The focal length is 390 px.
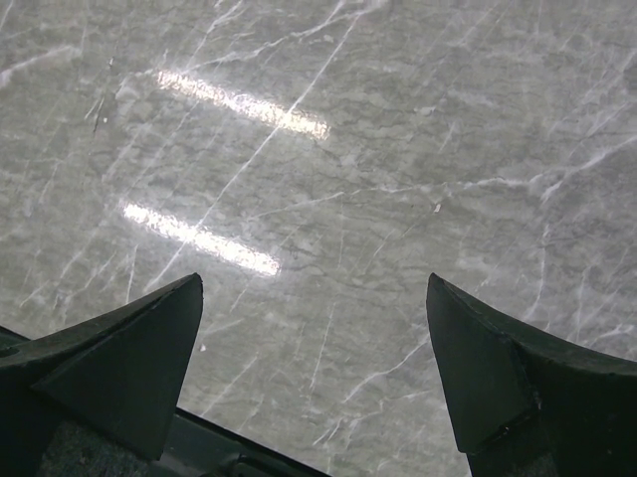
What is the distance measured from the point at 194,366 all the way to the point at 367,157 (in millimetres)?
268

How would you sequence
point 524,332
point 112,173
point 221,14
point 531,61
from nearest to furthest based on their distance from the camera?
1. point 524,332
2. point 531,61
3. point 221,14
4. point 112,173

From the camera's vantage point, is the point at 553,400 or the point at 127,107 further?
the point at 127,107

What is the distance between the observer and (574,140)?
315 millimetres

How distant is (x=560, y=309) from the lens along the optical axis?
330mm

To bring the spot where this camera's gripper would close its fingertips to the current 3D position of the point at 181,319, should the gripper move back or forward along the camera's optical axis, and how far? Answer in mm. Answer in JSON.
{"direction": "back", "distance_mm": 21}

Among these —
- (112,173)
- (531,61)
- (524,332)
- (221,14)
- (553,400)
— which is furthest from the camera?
(112,173)

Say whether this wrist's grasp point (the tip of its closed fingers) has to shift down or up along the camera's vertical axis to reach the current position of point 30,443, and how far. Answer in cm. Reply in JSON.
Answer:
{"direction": "down", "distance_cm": 1.7}

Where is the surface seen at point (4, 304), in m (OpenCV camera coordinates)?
(-0.355, 0.075, 0.426)

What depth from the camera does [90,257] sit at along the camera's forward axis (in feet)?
1.32

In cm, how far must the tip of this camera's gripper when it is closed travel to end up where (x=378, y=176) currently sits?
21.3

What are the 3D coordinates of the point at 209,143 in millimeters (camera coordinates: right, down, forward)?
(-110, -87, 366)

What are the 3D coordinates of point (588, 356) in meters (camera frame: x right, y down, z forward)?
(0.052, 0.024, 0.076)

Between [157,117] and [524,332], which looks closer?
[524,332]

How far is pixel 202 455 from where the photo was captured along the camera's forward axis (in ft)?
1.31

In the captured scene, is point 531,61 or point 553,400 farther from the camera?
point 531,61

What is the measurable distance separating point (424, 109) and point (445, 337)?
0.832ft

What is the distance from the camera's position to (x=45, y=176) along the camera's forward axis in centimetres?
40.0

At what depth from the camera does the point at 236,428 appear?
0.39 metres

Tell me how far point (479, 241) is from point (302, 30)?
24.1 cm

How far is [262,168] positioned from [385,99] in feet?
0.41

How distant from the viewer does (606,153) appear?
1.023 ft

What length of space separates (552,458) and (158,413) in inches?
3.92

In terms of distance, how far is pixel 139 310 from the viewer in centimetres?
10.6

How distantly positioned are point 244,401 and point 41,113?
14.07 inches

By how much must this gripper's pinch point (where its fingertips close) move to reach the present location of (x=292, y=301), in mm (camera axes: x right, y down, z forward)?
(-27, 43, 220)

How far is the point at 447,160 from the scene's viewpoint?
0.33 metres
